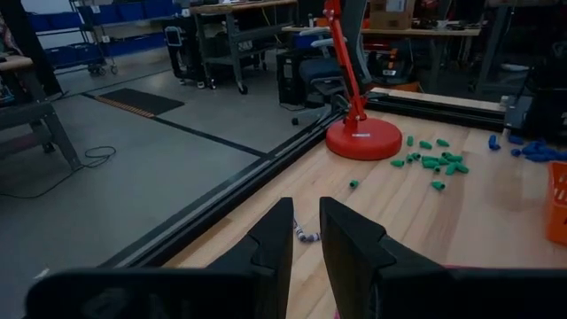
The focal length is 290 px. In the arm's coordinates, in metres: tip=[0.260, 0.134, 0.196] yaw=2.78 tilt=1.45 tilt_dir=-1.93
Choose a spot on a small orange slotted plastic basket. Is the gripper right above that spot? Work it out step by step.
Small orange slotted plastic basket: at (552, 231)
Going straight down, the gripper lands: below the picture
Offset right in the picture ≈ 0.301 m
Offset up in the picture ≈ 0.178 m
Picture right, in the arm's axes = (cos(yaw), sin(yaw)) = (cos(2.78), sin(2.78)) = (-0.935, 0.354)
Picture up, in the arm's axes = (-sin(yaw), cos(yaw)) = (-0.354, -0.935)
Move = offset right × picture right + offset up × picture up = 0.301 × (-0.935, 0.354) + 0.178 × (-0.354, -0.935) = (-0.344, -0.060) m
New position = tip + move = (0.260, 0.134) + (-0.344, -0.060) = (-0.084, 0.074) m
Length of the move = √((-0.344)² + (-0.060)²) = 0.349 m
Lined up (within 0.02 m)? 0.349 ≥ 0.02, so no
